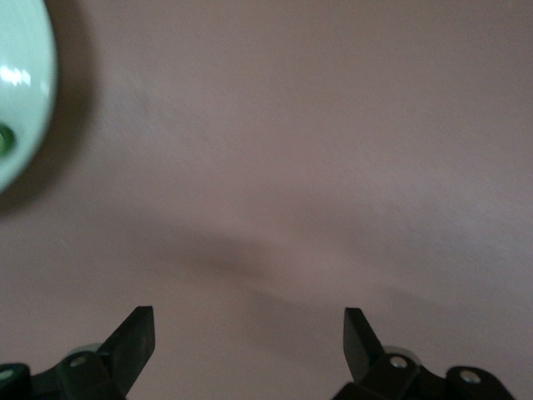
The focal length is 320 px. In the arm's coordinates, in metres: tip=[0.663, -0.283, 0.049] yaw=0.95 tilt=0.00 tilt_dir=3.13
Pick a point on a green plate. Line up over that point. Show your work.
Green plate: pixel (28, 58)
Going straight down, the gripper lands at: (254, 289)
Error right in the picture ≈ -0.132 m
Error up in the picture ≈ 0.150 m
Picture right, in the arm's axes = (cos(yaw), sin(yaw)) = (cos(0.95), sin(0.95)) = (0.582, 0.813)
Picture up, in the arm's axes = (-sin(yaw), cos(yaw)) = (-0.813, 0.582)
Move = error right × picture right + error up × picture up = -0.132 × (0.582, 0.813) + 0.150 × (-0.813, 0.582) = (-0.199, -0.020) m
Target = tip + move = (0.663, -0.283) + (-0.199, -0.020) = (0.464, -0.303) m
Length of the move = √((-0.199)² + (-0.020)²) = 0.200 m
Lined up before the move (within 0.02 m)? 0.200 ≥ 0.02, so no
